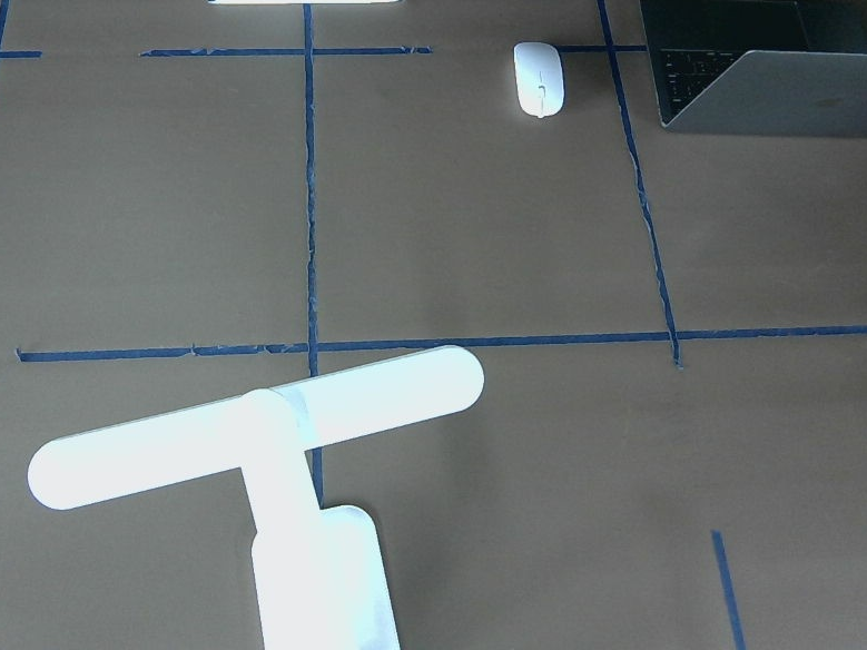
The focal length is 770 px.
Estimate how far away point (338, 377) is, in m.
0.471
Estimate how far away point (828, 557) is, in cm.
77.2
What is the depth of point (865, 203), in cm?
93.9
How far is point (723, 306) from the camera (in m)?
0.879
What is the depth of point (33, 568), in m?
0.735
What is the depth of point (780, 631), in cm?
74.0
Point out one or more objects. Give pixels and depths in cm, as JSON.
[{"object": "white desk lamp", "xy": [319, 577], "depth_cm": 42.0}, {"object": "grey laptop", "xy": [741, 67], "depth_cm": 78.9}, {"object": "white computer mouse", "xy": [538, 66], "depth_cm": 97.5}]
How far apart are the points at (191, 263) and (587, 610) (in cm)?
54.4
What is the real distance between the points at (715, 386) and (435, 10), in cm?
58.7
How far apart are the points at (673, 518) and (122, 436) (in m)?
0.581
